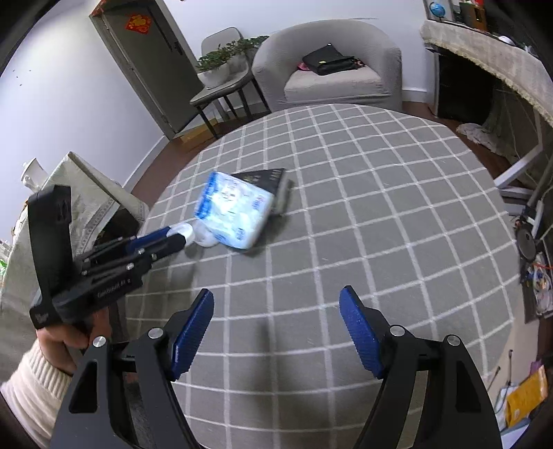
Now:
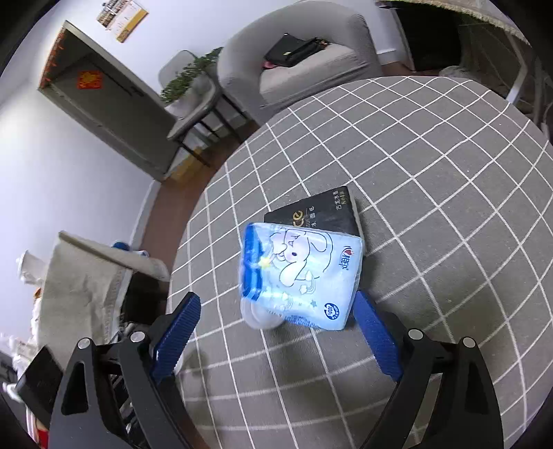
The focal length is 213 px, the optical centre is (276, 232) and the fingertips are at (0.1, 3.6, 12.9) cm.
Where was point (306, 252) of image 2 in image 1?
[239, 195]
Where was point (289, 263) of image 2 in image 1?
[228, 200]
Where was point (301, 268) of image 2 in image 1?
[234, 205]
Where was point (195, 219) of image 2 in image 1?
[186, 170]
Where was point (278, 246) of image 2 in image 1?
[225, 188]
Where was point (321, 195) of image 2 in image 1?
[267, 170]
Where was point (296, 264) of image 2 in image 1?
[232, 202]
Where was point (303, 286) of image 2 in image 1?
[231, 216]
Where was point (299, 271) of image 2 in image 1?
[232, 207]
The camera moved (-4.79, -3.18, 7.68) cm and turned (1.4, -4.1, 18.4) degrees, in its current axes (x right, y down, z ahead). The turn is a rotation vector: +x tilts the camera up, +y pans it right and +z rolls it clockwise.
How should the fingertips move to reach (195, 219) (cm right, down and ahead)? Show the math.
Match in image 1: (186, 170)
Lens distortion: too large to triangulate
Depth ≈ 28.0 cm
Right of the camera ≈ -11.2 cm
Down from the camera ≈ -1.9 cm
Offset = (right, down, depth) - fingertips = (-11.2, -1.9, 28.0) - (0.1, 3.6, 12.9) = (-11.3, -5.5, 15.1) cm
Between the fingers? no
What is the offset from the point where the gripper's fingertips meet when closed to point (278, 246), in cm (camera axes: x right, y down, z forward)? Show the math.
Match in image 1: (225, 188)
Lens distortion: too large to triangulate
Depth ≈ 12.9 cm
Right of the camera = (x - centre x) * depth / focal length = (278 - 276) * 12.9 / 213 = 0.1 cm
Down from the camera = (y - centre y) * depth / focal length = (246 - 232) * 12.9 / 213 = 0.8 cm
Offset = (right, down, depth) - fingertips = (0.1, 0.8, 12.9) - (0.1, 3.6, 12.9) = (0.0, -2.8, 0.0) cm
Between the fingers? no
